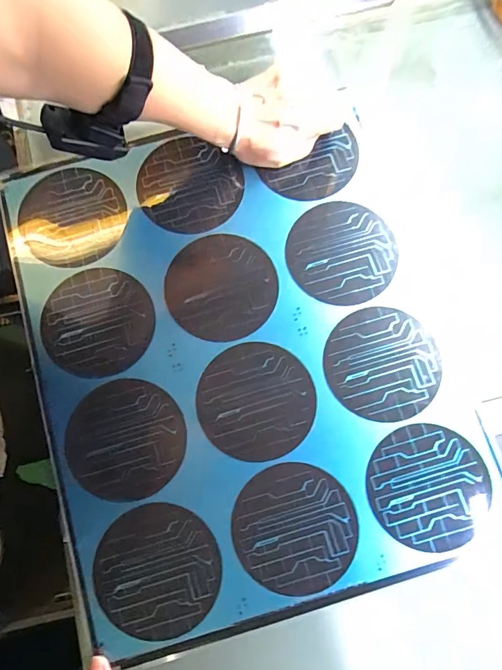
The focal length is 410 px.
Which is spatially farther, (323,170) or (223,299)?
(323,170)

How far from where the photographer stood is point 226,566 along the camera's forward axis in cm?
35.4

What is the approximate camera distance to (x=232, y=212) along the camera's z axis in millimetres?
451

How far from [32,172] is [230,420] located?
349 mm

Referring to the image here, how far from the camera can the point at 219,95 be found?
1.313 ft

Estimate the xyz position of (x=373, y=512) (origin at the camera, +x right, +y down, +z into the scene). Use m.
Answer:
(0.112, 0.169, 0.372)

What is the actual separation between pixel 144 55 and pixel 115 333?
23.5 cm

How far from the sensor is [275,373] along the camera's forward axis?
16.07 inches

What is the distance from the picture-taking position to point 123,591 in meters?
0.346

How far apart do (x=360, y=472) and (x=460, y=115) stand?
41.8cm

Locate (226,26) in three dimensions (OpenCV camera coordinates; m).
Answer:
(-0.033, -0.363, 0.537)

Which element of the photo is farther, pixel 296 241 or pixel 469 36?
pixel 469 36

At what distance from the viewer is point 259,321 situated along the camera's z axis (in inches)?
16.53

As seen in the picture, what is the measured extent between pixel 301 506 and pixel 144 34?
0.406 m

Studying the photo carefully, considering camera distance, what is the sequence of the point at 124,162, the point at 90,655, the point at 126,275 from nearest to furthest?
the point at 90,655, the point at 126,275, the point at 124,162

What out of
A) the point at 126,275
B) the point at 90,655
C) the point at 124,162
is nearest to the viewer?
the point at 90,655

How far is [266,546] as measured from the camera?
361 mm

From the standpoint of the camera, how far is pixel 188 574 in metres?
0.352

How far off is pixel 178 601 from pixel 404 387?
0.290 m

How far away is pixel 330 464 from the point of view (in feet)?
1.255

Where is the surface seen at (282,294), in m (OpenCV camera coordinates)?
(0.029, -0.036, 0.429)

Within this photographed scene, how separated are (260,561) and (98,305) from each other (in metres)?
0.296

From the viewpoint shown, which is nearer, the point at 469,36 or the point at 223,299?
the point at 223,299
